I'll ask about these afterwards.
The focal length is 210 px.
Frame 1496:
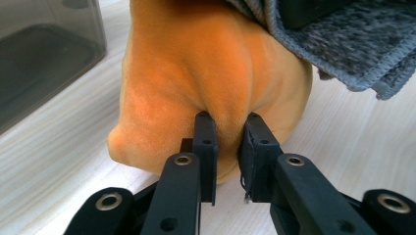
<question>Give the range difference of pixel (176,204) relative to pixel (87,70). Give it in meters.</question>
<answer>About -0.177 metres</answer>
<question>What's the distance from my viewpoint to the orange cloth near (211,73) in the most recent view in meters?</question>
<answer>About 0.085 metres</answer>
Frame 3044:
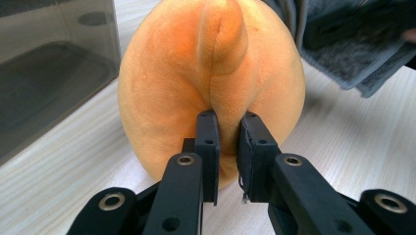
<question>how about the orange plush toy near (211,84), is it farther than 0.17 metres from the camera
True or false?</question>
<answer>False</answer>
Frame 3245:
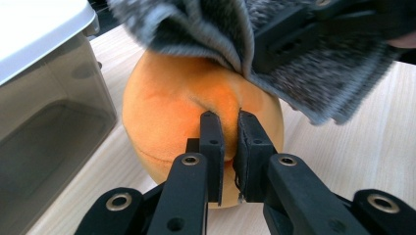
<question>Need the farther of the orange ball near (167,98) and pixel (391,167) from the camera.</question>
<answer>Pixel (391,167)</answer>
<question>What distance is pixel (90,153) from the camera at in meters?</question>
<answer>About 0.230 metres</answer>
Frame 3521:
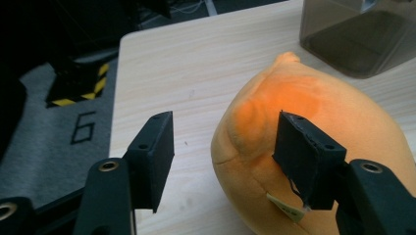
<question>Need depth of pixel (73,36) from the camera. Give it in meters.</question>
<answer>About 1.439 metres</answer>
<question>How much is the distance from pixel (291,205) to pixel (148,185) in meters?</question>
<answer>About 0.065 metres</answer>
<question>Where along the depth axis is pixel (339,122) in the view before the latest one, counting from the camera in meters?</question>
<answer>About 0.124 metres</answer>
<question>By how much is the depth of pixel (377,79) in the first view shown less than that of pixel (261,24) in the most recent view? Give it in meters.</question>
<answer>0.314 metres</answer>
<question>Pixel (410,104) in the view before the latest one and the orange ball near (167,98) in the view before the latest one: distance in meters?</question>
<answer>About 0.302 metres</answer>
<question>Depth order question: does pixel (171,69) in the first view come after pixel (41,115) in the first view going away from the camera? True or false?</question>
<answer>False</answer>
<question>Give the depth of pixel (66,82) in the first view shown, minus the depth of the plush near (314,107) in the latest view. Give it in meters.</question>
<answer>0.104 metres</answer>
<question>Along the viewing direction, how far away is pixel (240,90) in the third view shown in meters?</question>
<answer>About 0.107 metres</answer>
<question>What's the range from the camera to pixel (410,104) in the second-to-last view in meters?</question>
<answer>About 0.254 metres</answer>
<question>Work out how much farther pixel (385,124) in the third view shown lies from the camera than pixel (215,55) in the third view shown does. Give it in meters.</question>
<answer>About 0.123 metres</answer>
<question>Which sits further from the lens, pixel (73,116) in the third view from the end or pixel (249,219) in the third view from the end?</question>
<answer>Pixel (73,116) in the third view from the end</answer>
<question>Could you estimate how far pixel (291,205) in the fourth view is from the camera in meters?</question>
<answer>About 0.096 metres</answer>
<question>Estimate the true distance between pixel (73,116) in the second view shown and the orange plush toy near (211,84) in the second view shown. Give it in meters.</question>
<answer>About 0.169 metres</answer>
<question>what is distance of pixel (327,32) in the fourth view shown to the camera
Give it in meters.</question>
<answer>About 0.282 metres</answer>
